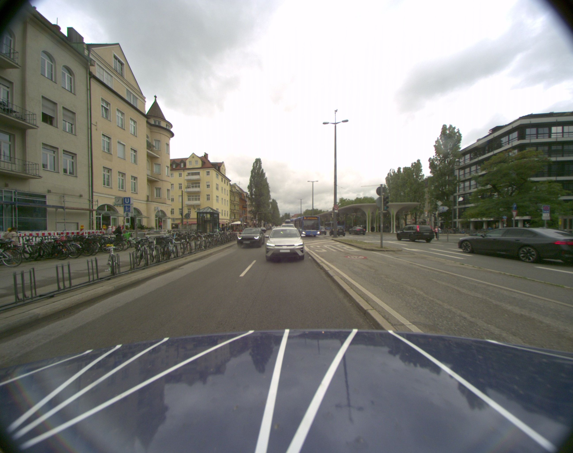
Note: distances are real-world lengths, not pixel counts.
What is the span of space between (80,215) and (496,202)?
41.1m

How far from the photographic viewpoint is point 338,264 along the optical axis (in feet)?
26.1

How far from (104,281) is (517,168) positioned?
32.1 meters

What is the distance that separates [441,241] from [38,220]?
34.2 metres

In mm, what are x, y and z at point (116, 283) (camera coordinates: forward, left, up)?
(5961, 5065, -1613)

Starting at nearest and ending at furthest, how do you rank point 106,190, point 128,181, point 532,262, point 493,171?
1. point 532,262
2. point 493,171
3. point 106,190
4. point 128,181

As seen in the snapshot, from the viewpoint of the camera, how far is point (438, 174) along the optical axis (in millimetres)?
52013

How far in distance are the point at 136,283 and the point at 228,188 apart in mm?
66887

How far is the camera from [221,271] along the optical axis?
309 inches

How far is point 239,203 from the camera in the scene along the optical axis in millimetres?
78109

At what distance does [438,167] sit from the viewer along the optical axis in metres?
52.8

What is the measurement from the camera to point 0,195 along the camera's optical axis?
14.3m

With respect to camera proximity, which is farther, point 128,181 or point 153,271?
point 128,181

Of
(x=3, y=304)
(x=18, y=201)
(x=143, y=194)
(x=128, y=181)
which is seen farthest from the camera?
(x=143, y=194)

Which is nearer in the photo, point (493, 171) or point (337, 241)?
point (337, 241)

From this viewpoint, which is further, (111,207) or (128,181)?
(128,181)

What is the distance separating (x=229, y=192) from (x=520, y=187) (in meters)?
66.5

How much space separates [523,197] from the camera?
19709mm

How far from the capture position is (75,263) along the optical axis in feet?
30.0

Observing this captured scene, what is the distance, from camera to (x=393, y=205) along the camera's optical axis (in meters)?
45.9

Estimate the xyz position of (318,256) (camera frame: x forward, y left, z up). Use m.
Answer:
(10.04, -1.54, -1.39)

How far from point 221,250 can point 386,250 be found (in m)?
10.4

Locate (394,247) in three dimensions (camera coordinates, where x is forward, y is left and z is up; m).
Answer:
(14.27, -7.55, -1.31)
